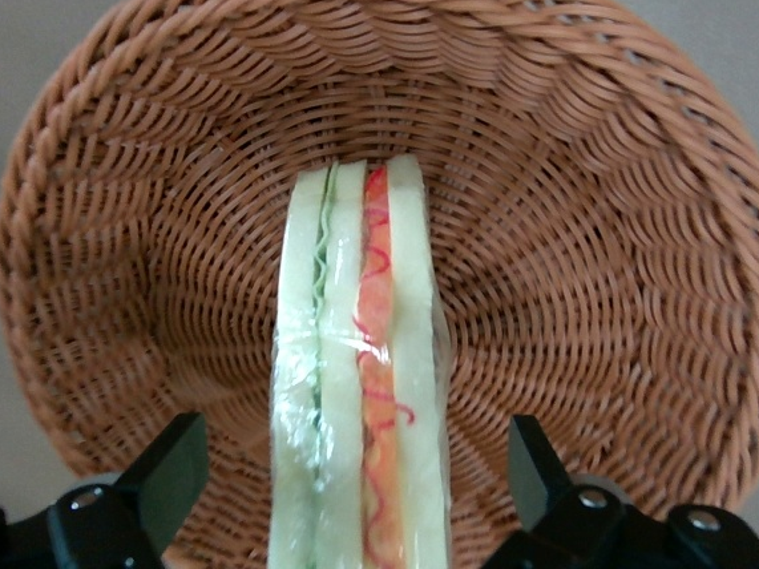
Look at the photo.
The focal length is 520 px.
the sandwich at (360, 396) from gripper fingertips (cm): 1.7
